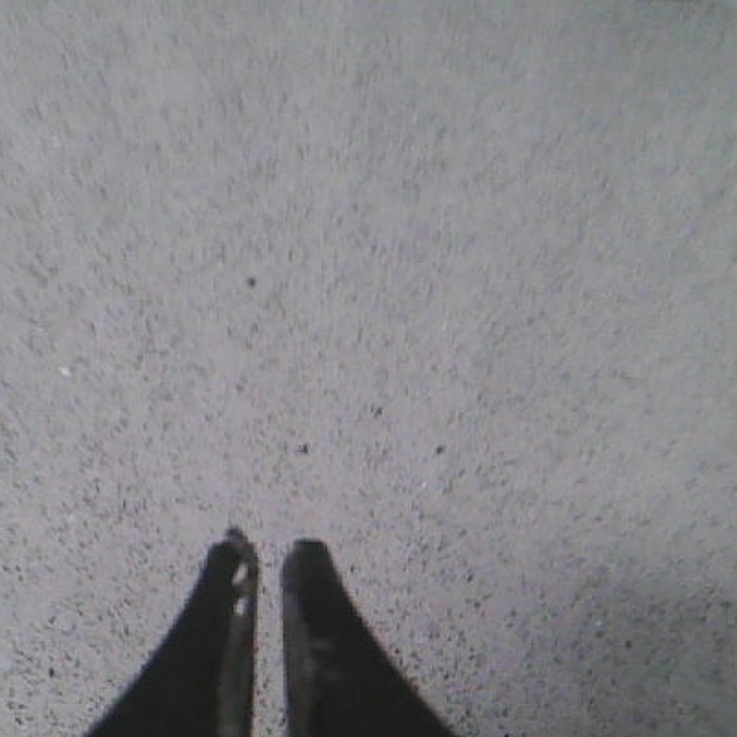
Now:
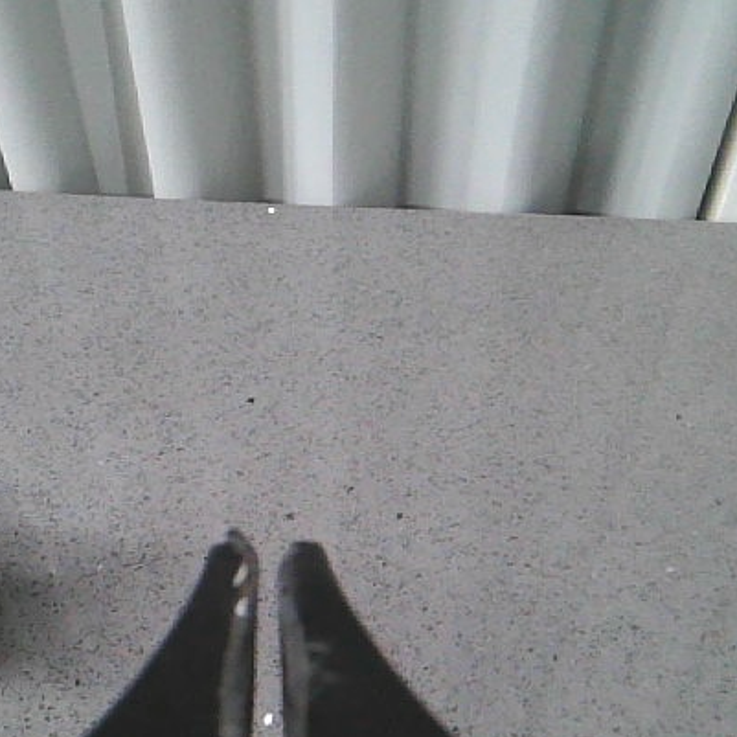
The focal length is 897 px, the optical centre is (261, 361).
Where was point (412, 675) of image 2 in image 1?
[455, 665]
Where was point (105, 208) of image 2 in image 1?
out of view
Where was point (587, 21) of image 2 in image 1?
out of view
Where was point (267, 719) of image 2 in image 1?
moved
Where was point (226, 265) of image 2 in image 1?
[214, 74]
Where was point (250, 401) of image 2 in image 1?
[250, 283]
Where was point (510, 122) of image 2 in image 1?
out of view
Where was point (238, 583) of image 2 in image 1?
on the gripper
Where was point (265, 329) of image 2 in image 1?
[267, 175]
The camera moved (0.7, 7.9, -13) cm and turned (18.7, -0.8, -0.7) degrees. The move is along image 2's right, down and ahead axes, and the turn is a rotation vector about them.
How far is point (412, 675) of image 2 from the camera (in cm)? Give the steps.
Same point in image 1: (455, 665)
Lens distortion: small
With the camera's turn undone = (455, 665) rotated by (-18.7, 0.8, 0.7) degrees = (501, 1052)
Disparity in y = 1052 - 675 = 377 px
Pixels from centre = 1052 - 361 = 691 px
Depth = (focal length · move down - pixels from centre · move ahead) / disparity = (897 · 7.9 - 691 · (-13)) / 377 = (7086.3 - (-8983)) / 377 = 16069.3 / 377 = 42.6 cm
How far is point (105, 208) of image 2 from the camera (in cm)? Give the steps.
Same point in image 1: out of view, so can't triangulate
Estimated depth ≈ 71.4 cm
